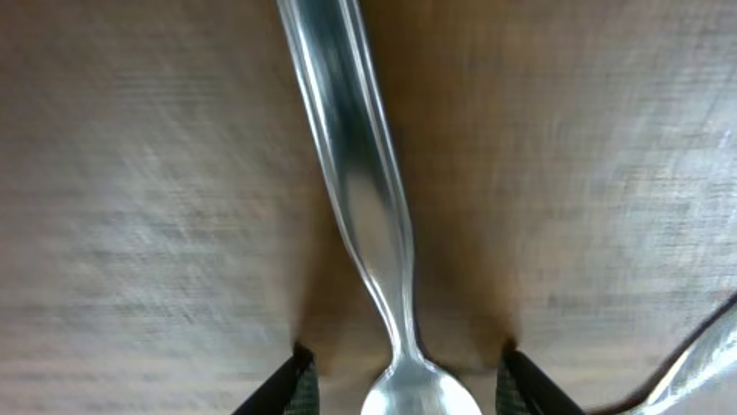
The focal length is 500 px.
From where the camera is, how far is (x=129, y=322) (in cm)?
9.2

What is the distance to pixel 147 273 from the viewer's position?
8.4 cm

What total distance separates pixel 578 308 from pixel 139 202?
2.86 inches

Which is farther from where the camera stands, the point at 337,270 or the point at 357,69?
the point at 337,270

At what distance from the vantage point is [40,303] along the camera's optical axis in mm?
90

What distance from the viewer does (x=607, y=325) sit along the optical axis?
8.7 cm

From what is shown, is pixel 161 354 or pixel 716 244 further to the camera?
pixel 161 354

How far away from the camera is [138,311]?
9.0 cm

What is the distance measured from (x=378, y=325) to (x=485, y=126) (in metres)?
0.04

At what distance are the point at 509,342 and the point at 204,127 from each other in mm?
65

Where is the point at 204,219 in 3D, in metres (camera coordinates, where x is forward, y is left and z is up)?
(0.075, 0.024, -0.002)

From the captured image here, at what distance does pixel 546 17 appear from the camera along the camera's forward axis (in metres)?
0.05

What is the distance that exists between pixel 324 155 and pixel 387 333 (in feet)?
0.13

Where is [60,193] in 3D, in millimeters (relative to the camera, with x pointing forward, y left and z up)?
(74, 43, 2)

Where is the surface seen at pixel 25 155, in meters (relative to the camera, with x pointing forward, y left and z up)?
(0.070, 0.045, 0.007)

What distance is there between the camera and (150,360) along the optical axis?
0.10 metres

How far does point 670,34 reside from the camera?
53mm

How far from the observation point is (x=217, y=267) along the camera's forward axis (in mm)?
82

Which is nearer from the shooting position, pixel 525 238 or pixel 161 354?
pixel 525 238

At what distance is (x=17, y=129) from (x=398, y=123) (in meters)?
0.05
